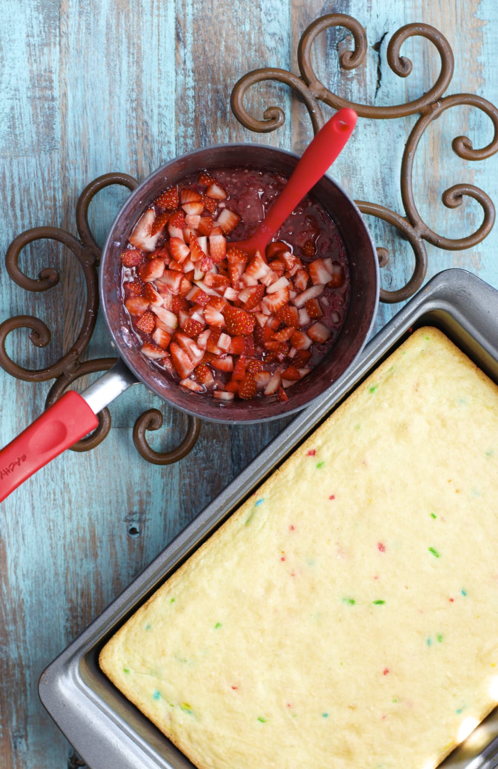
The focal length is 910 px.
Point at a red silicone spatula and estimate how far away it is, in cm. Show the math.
Pixel: (302, 178)
Edge pixels: (248, 252), (353, 111)
Size in pixels = √((353 - 248)² + (252 - 111)²) = 176 px
Actual size ≈ 11.5 cm
Depth = focal length × actual size / size in pixels = 910 × 11.5 / 176 = 59.5 cm
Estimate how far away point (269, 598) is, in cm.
66.9
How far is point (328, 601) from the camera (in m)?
0.67
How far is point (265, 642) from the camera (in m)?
0.67
